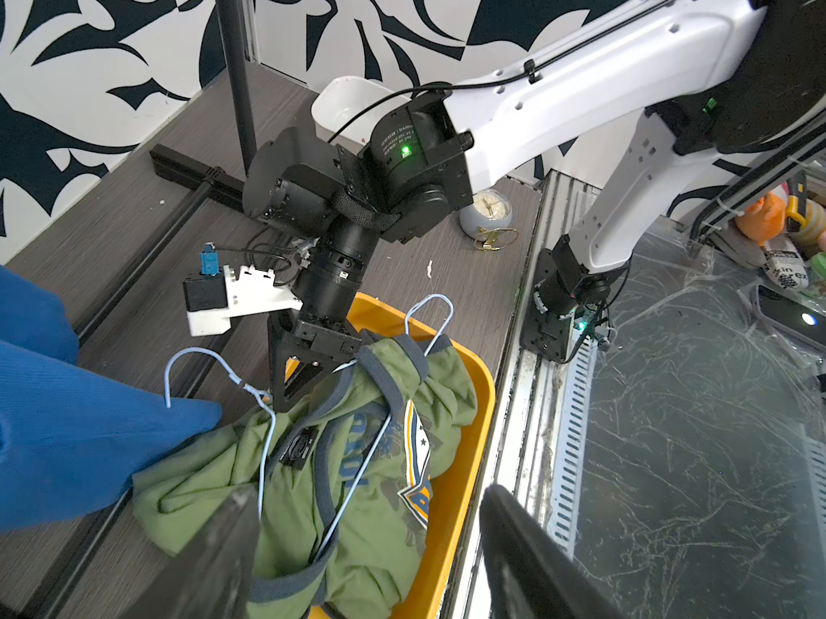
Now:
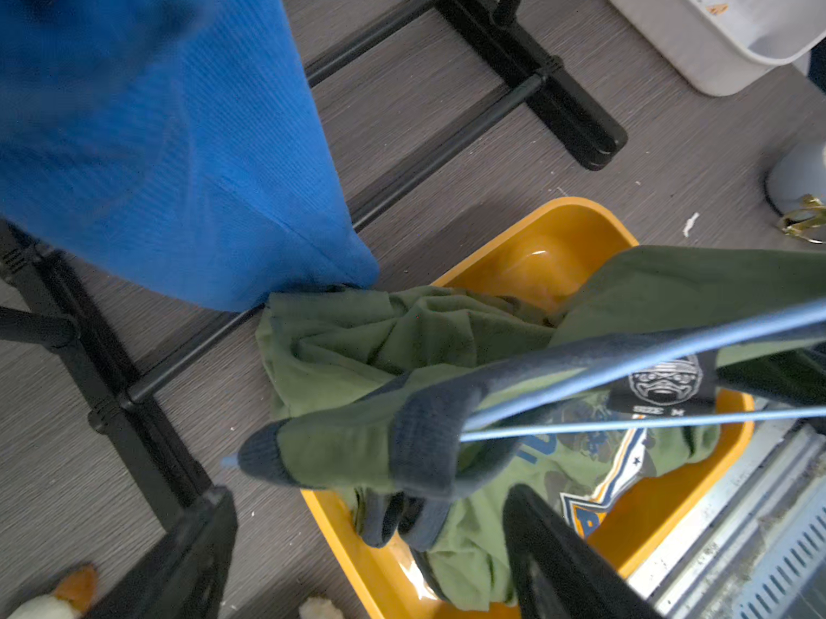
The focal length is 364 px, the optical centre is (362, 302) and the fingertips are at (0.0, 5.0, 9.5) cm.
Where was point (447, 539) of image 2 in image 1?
[332, 578]
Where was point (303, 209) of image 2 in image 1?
[117, 418]
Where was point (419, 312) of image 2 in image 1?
[251, 429]
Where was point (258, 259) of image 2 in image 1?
[103, 463]
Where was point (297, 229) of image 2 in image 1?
[121, 430]
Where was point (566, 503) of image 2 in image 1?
[404, 498]
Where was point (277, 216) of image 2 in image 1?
[99, 432]
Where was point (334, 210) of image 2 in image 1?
[140, 406]
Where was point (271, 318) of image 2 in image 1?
[136, 496]
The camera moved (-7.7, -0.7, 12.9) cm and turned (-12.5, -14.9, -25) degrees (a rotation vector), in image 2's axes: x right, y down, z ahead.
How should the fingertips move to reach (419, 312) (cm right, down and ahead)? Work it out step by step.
In image 1: (251, 429)
Lens distortion: small
Corrected for the turn = (251, 429) rotated by (12.5, 14.9, 25) degrees = (326, 309)
Shift in x = 326 − 419 = -93 px
Pixels from centre = 326 − 362 = -36 px
Depth = (focal length × move right − pixels from centre × move ahead) ÷ shift = (364 × (-7.7) − (-36) × 12.9) ÷ (-93) = (-2802.8 − (-464.4)) ÷ (-93) = -2338.4 ÷ (-93) = 25.1 cm
Right of the camera = (x − centre x) × depth ÷ focal length = (419 − 362) × 25.1 ÷ 364 = 3.9 cm
Down from the camera = (y − centre y) × depth ÷ focal length = (312 − 302) × 25.1 ÷ 364 = 0.7 cm
From the fingertips = (right, down, depth) − fingertips = (3.9, 0.7, 25.1) − (0.0, 5.0, 9.5) = (3.9, -4.3, 15.6) cm
Between the fingers? no
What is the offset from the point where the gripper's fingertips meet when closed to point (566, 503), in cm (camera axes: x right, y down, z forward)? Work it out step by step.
In image 1: (404, 498)
Lens distortion: small
Corrected for the turn = (404, 498) rotated by (12.5, 14.9, 25) degrees = (426, 431)
Shift in x = 426 − 566 = -140 px
Pixels from centre = 426 − 362 = 64 px
Depth = (focal length × move right − pixels from centre × move ahead) ÷ shift = (364 × (-7.7) − 64 × 12.9) ÷ (-140) = (-2802.8 − 825.6) ÷ (-140) = -3628.4 ÷ (-140) = 25.9 cm
Right of the camera ≈ 14.4 cm
Down from the camera ≈ 13.5 cm
From the fingertips = (right, down, depth) − fingertips = (14.4, 13.5, 25.9) − (0.0, 5.0, 9.5) = (14.4, 8.5, 16.4) cm
Between the fingers? no
